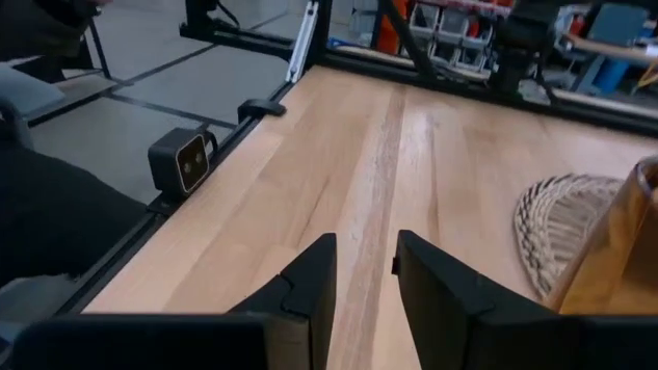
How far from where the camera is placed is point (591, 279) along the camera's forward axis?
13.4 centimetres

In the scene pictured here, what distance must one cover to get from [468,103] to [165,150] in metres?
0.523

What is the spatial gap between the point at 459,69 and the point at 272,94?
1.223ft

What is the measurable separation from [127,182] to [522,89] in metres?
1.472

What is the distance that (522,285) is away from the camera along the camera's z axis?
0.914 feet

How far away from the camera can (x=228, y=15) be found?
0.676 m

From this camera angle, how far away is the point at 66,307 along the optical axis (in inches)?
8.32

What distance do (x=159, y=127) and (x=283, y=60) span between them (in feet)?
4.621

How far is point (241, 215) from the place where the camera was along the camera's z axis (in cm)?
29.8

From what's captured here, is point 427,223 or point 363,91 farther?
point 363,91

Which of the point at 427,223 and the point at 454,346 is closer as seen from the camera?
the point at 454,346

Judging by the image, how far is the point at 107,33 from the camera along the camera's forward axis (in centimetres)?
283.4

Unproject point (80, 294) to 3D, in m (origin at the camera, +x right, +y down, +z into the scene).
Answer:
(-0.164, 0.072, 0.220)

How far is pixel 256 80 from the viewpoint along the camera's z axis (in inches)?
98.54

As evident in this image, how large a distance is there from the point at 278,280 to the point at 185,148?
9.57 inches

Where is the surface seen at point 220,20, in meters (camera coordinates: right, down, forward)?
(-0.216, -0.329, 0.669)

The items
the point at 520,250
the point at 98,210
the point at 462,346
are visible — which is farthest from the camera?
the point at 98,210

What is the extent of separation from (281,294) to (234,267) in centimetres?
20.4

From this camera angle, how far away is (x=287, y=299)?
0.063 meters

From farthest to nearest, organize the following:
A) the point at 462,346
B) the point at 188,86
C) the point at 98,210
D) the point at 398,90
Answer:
the point at 188,86 > the point at 398,90 > the point at 98,210 > the point at 462,346

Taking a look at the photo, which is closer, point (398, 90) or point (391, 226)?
point (391, 226)

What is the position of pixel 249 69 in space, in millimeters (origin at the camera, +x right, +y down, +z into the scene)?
(-626, -917, 2657)

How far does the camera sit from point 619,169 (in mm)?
477
